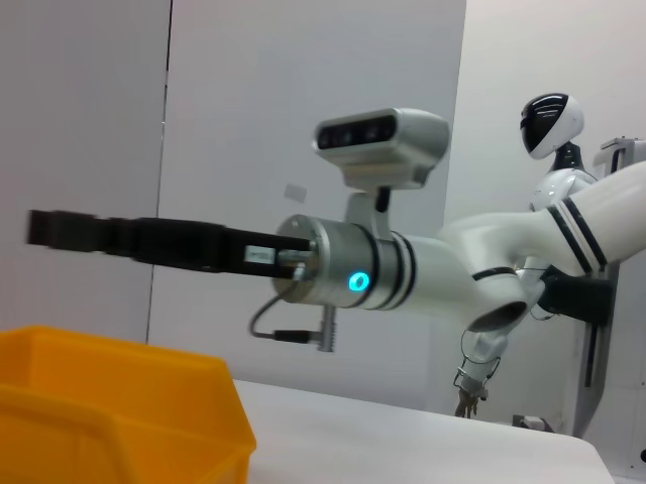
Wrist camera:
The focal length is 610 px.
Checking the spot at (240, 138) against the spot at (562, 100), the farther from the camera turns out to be the spot at (562, 100).
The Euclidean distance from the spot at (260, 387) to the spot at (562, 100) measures 163.8 centimetres.
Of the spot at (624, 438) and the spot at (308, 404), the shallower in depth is the spot at (308, 404).
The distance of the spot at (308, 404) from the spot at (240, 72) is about 46.3 centimetres.
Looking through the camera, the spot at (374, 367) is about 85.2 centimetres away.
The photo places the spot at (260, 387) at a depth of 83.8 centimetres.
